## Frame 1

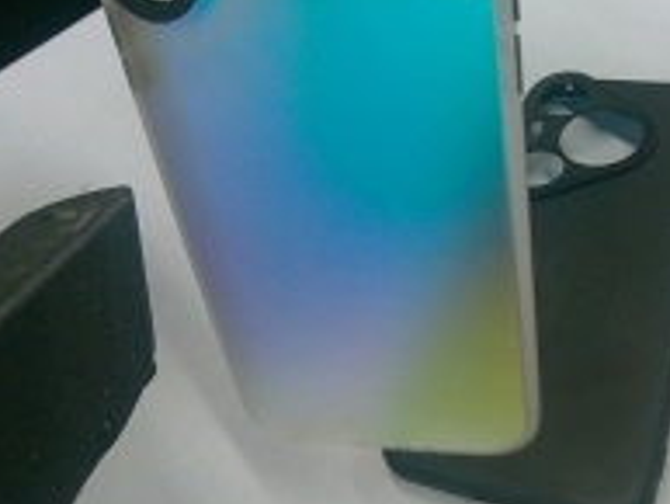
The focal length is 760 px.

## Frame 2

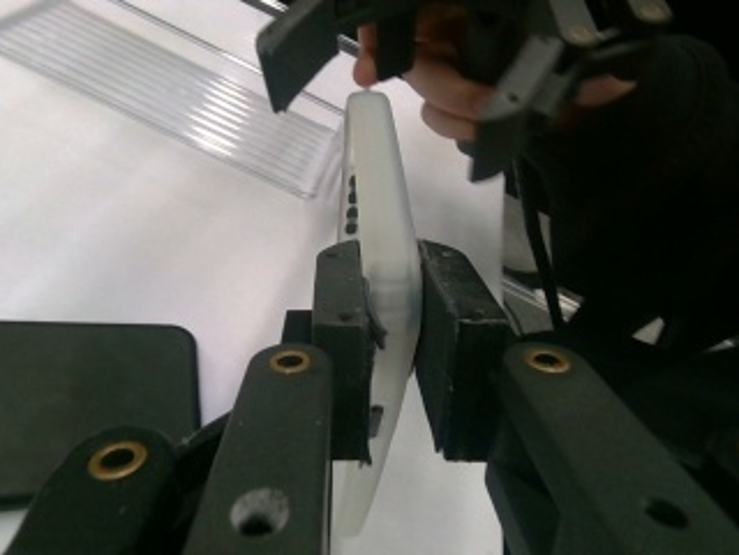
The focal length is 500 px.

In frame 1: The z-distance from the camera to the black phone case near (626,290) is 21.7 cm.
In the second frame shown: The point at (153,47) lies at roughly 37.5 cm from the camera.
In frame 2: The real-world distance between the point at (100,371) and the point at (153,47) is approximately 28.1 cm.
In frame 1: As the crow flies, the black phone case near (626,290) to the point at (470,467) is 7.0 cm.
